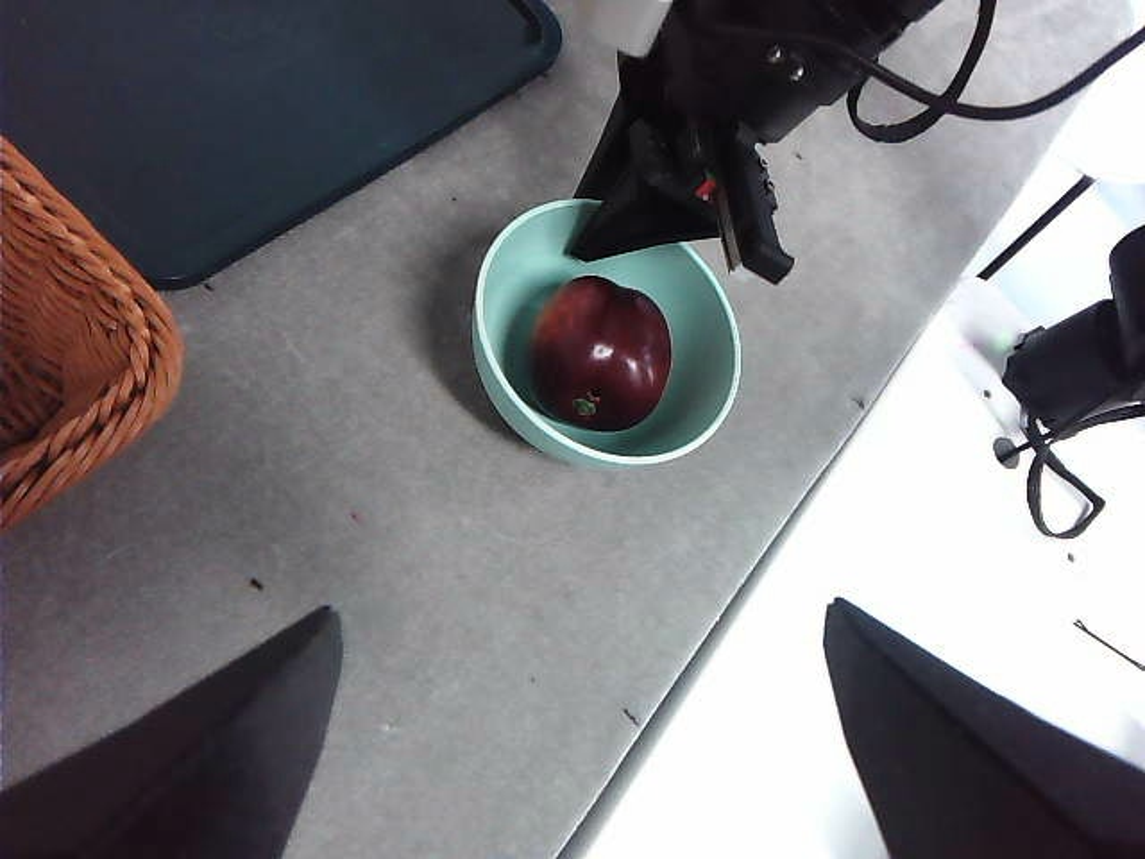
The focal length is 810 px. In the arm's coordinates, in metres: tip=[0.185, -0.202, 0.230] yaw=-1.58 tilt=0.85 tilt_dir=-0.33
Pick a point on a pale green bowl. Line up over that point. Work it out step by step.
Pale green bowl: pixel (526, 267)
Spot straight below the gripper: (398, 735)
Gap right in the picture ≈ 0.032 m
Gap up in the picture ≈ 0.192 m
Picture right, in the arm's axes = (cos(yaw), sin(yaw)) = (cos(-1.58), sin(-1.58)) = (-0.009, -1.000)
Picture up, in the arm's axes = (-sin(yaw), cos(yaw)) = (1.000, -0.009)
Move = gap right * picture right + gap up * picture up = 0.032 * (-0.009, -1.000) + 0.192 * (1.000, -0.009) = (0.192, -0.034) m
New position = tip + move = (0.185, -0.202) + (0.192, -0.034) = (0.377, -0.236) m
Length of the move = sqrt(0.192^2 + (-0.034)^2) = 0.195 m
Lined up already (within 0.02 m)? 0.195 >= 0.02, so no
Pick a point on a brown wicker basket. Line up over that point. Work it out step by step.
Brown wicker basket: pixel (90, 340)
Spot straight below the gripper: (398, 735)
Gap right in the picture ≈ -0.118 m
Gap up in the picture ≈ 0.115 m
Picture right, in the arm's axes = (cos(yaw), sin(yaw)) = (cos(-1.58), sin(-1.58)) = (-0.009, -1.000)
Picture up, in the arm's axes = (-sin(yaw), cos(yaw)) = (1.000, -0.009)
Move = gap right * picture right + gap up * picture up = -0.118 * (-0.009, -1.000) + 0.115 * (1.000, -0.009) = (0.116, 0.117) m
New position = tip + move = (0.185, -0.202) + (0.116, 0.117) = (0.301, -0.085) m
Length of the move = sqrt(0.116^2 + 0.117^2) = 0.165 m
Lined up already (within 0.02 m)? 0.165 >= 0.02, so no
